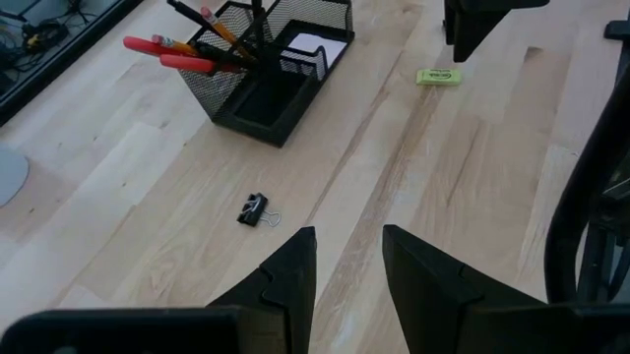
The sideways direction that takes the gripper away from the organizer near column 254, row 99 is right.
To line up with the gripper, the binder clip near column 252, row 212 must be moved to the right in this image.
In image terms, the vertical direction the binder clip near column 252, row 212 must move to reach the organizer near column 254, row 99 is up.
